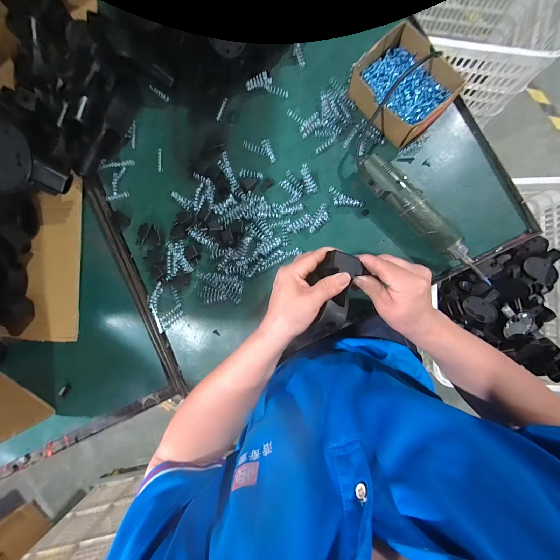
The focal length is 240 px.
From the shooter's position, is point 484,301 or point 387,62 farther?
point 484,301

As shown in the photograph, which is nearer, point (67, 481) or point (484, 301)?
point (484, 301)

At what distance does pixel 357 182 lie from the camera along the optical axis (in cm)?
41.1

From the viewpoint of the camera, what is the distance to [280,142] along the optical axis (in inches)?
16.85

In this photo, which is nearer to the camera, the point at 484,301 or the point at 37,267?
the point at 37,267

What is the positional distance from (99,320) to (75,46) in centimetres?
45.1

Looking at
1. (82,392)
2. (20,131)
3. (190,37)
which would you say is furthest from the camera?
(82,392)

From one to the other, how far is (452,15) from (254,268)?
1.376m

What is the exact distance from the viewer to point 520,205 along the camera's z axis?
1.248 feet

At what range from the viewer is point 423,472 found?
0.630 feet

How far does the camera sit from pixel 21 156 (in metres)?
0.351

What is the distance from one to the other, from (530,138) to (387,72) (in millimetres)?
1415

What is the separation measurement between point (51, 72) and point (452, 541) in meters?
0.723

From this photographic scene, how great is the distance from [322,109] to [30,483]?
1.964 metres

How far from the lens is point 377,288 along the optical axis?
0.299 metres

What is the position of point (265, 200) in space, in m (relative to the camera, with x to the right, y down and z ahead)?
(-0.025, -0.139, 0.421)

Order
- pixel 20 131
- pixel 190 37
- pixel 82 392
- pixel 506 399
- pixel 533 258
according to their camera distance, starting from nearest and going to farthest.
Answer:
1. pixel 506 399
2. pixel 20 131
3. pixel 190 37
4. pixel 82 392
5. pixel 533 258

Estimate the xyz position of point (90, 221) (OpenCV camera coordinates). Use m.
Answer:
(-0.341, -0.105, 0.438)

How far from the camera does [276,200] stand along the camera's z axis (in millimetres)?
419

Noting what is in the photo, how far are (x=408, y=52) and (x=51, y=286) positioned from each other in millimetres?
718

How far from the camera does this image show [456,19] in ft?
3.161

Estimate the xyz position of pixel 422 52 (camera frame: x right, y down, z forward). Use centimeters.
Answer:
(22.0, -35.1, 37.5)

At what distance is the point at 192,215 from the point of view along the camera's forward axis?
0.419 meters
